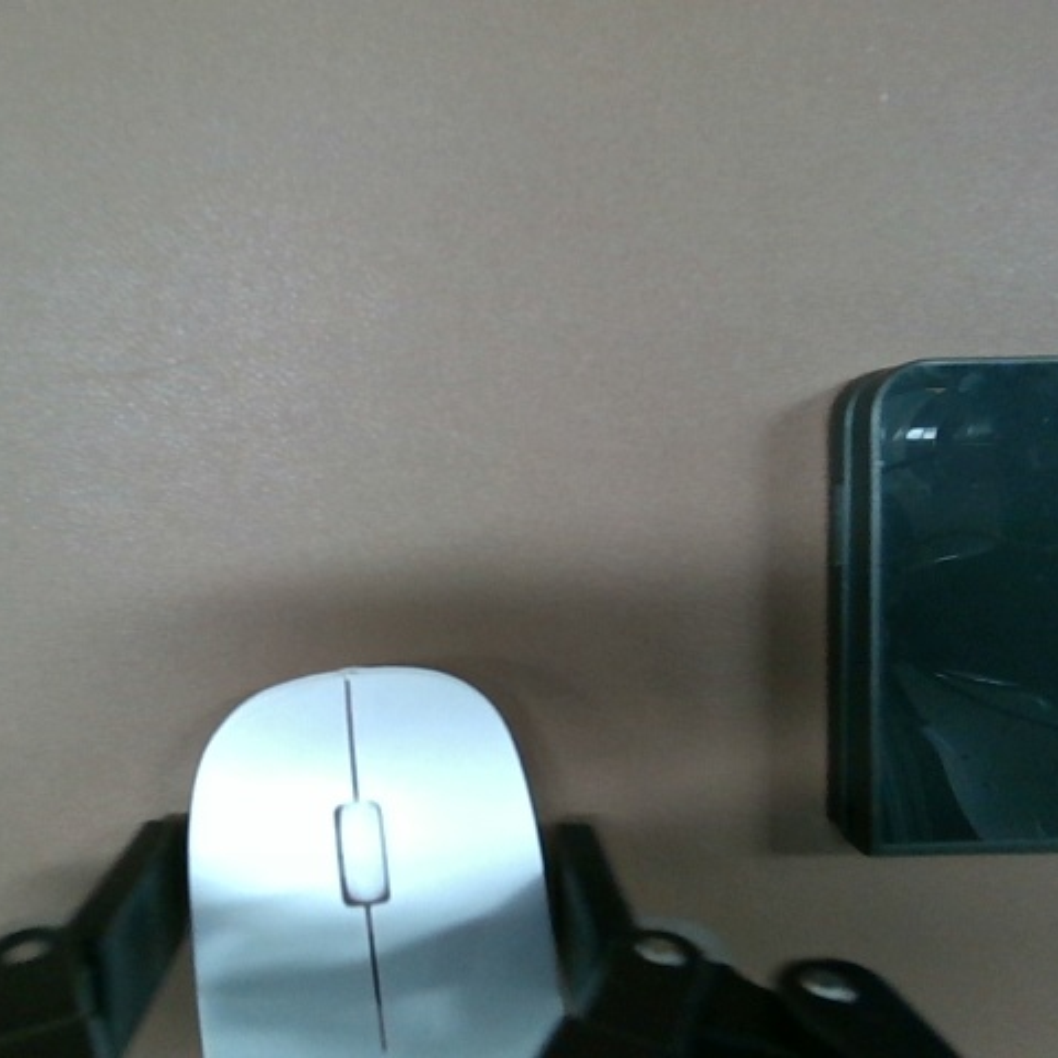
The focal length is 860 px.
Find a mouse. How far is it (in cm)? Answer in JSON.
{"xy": [373, 915], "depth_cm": 13.1}
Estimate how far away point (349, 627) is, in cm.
15.6
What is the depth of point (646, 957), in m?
0.11
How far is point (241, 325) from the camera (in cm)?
15.1
